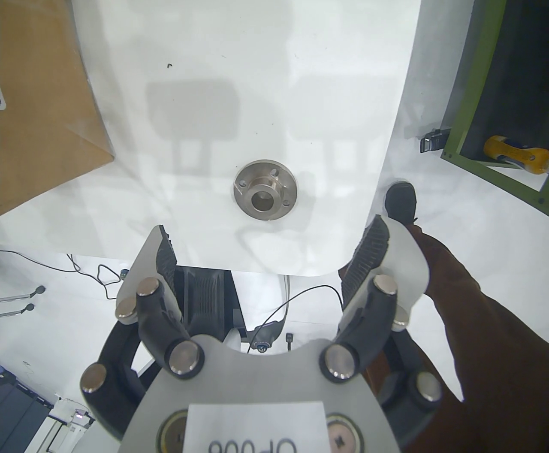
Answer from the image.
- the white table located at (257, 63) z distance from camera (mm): 137
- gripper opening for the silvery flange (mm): 56
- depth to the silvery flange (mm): 174
